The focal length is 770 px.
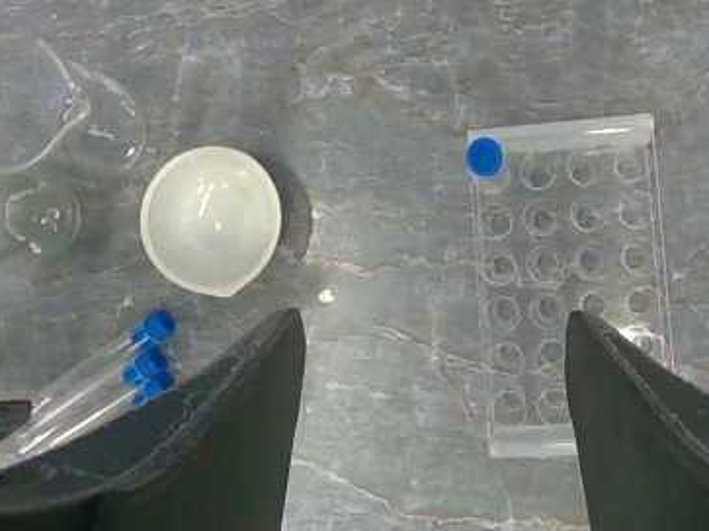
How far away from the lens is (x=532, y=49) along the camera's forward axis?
33.4 cm

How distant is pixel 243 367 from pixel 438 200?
241mm

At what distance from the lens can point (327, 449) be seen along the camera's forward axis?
0.356 m

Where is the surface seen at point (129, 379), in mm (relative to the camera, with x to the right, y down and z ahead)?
(-103, 53, 373)

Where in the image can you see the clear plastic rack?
(569,278)

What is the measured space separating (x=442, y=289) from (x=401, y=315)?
0.072 ft

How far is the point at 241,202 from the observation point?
0.350 m

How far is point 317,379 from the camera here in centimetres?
35.7

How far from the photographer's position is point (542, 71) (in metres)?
0.333

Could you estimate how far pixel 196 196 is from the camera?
0.355m

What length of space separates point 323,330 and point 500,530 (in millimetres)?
118

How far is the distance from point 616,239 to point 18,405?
10.27 inches

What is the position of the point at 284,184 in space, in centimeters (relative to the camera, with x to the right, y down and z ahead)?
(-3.2, -3.8, 36.2)

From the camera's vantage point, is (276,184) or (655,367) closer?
(655,367)

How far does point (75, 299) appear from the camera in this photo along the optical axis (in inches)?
15.28

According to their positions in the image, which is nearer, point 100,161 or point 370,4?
point 370,4

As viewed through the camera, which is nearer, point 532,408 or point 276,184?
point 532,408

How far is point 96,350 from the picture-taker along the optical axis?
15.15 inches
